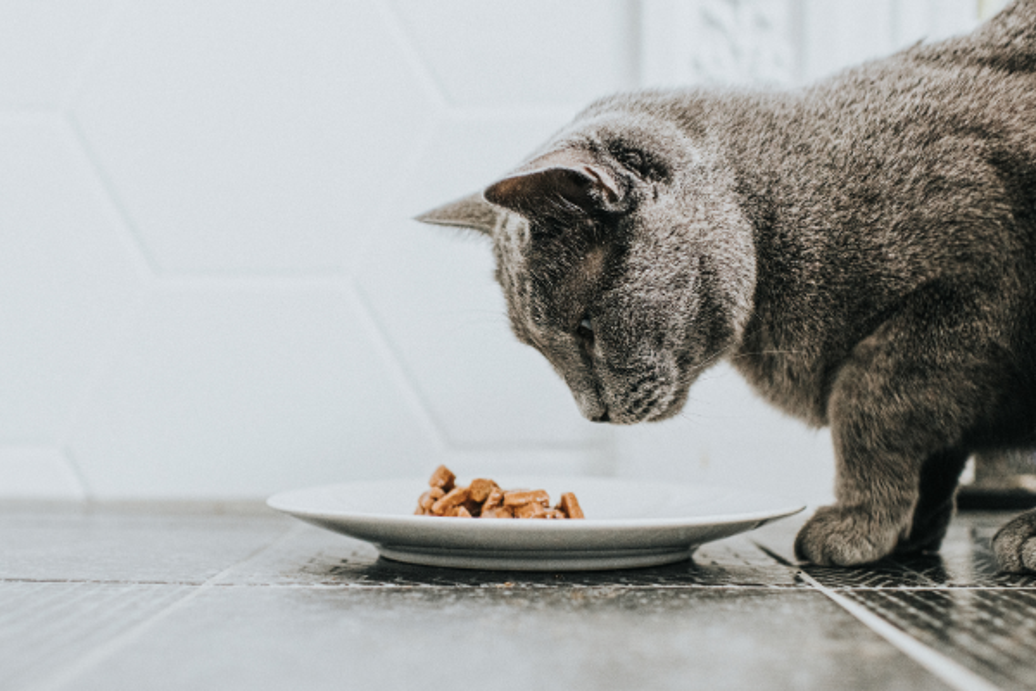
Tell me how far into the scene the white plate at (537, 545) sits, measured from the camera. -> 41.3 centimetres
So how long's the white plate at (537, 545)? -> 20.0 centimetres
